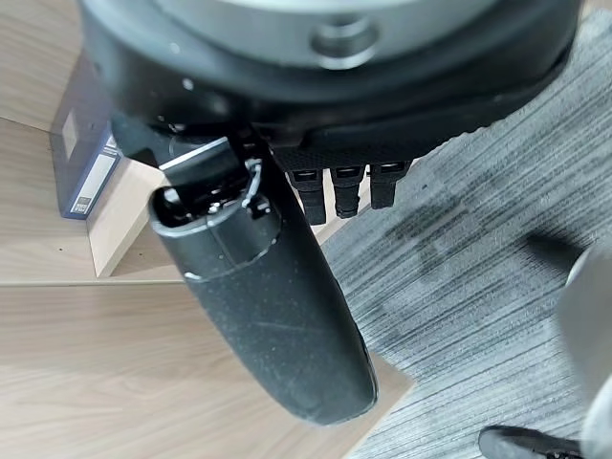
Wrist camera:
**Work out how far the spot at pixel (42,20) is from the camera's viewpoint. A rough figure will do.**
42 cm.

**Work out how far the spot at pixel (536,135) is from the camera's viewpoint. A rough figure will do.**
51 cm.

**Work out how far the spot at pixel (546,163) is from the camera's viewpoint. A rough figure will do.**
50 cm.

**Work out how far the spot at pixel (396,445) is from the camera's viewpoint. A rough figure will do.**
60 cm.

**Work out how far the spot at pixel (516,324) is from the camera's viewpoint. A rough figure will do.**
51 cm.

**Work out how far the spot at pixel (34,88) is from the camera's viewpoint. A rough figure will do.**
48 cm.

**Please estimate how far the spot at pixel (396,445) lies from the spot at pixel (516,324). A rough figure will do.**
34 cm.

**At what distance from the camera does the spot at pixel (225,269) appear? A rough figure will do.**
5 cm.

